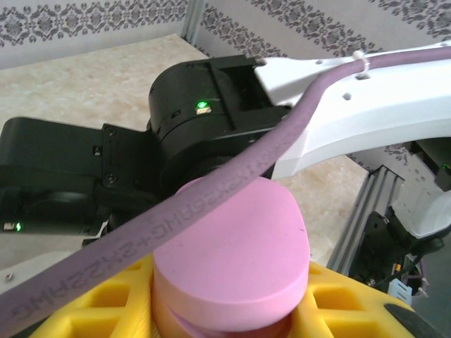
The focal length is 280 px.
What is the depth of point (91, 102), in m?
0.557
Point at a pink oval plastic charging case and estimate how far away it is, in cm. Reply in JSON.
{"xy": [232, 274], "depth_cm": 6.1}
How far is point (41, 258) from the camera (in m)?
0.217
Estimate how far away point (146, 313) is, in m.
0.065
